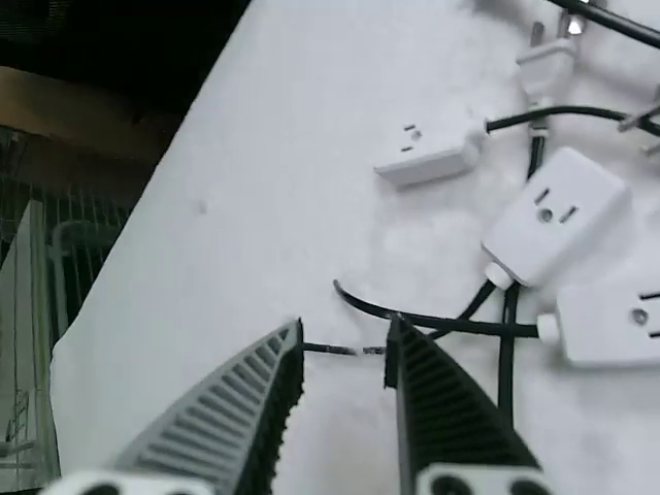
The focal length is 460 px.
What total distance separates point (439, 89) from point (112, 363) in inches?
16.56

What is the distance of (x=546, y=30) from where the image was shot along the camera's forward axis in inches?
8.27

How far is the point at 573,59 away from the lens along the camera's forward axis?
197 mm

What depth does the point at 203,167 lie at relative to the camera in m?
0.422

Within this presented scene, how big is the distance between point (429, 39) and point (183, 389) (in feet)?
1.009

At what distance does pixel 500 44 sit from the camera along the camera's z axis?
0.225 metres

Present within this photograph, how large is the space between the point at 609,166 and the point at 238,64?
0.328 metres

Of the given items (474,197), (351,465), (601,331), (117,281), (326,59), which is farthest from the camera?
(117,281)

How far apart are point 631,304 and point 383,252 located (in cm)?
12.4

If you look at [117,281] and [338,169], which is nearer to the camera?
[338,169]

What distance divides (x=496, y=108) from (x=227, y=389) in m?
0.183

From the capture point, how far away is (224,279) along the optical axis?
359 millimetres

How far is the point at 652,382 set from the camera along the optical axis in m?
0.156

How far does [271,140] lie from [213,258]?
106 millimetres

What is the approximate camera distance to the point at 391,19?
0.285 meters

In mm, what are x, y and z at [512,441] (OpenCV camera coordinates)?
(33, 36, 85)

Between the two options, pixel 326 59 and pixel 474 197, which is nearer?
pixel 474 197

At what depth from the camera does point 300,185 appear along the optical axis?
0.314 meters

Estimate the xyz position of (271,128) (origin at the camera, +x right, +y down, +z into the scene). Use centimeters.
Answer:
(-4.5, -9.0, 35.5)

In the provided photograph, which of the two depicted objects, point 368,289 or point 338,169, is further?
point 338,169

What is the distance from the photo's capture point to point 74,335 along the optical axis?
1.920 ft

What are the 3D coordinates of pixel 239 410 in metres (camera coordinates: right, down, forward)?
(-0.018, 0.033, 0.093)

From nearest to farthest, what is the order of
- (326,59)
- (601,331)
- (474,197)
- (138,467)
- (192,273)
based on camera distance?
1. (138,467)
2. (601,331)
3. (474,197)
4. (326,59)
5. (192,273)
